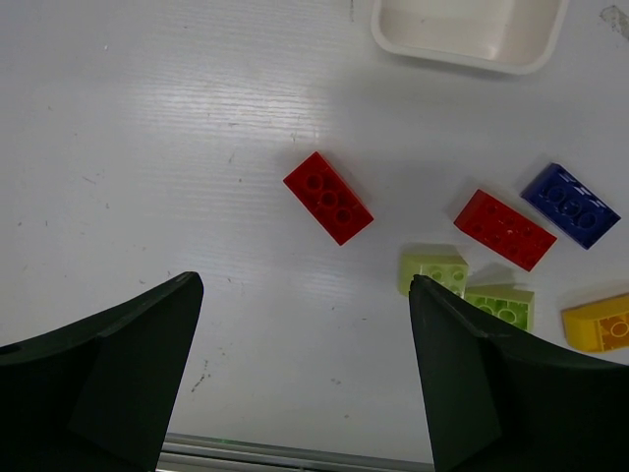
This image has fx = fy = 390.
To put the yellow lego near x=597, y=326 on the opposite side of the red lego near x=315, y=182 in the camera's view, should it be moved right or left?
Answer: left
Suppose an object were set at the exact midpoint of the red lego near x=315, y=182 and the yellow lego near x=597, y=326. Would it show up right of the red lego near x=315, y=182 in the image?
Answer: yes
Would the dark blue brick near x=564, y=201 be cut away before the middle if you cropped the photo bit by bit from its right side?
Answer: yes
